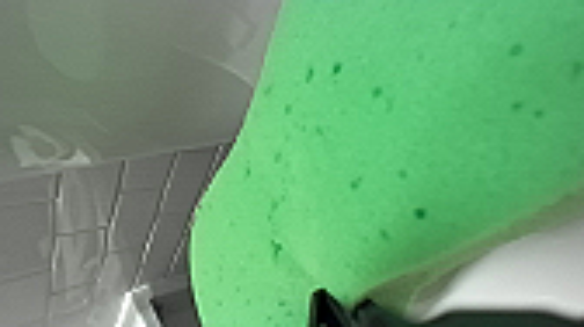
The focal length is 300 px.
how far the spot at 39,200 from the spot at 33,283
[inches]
Approximately 7.7 in
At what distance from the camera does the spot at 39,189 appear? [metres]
Approximately 0.415 m
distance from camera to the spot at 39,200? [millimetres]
Approximately 426 mm
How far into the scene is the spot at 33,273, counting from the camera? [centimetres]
Approximately 50.2 cm
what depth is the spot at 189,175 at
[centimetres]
Approximately 57.3 cm
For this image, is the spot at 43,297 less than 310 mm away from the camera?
No
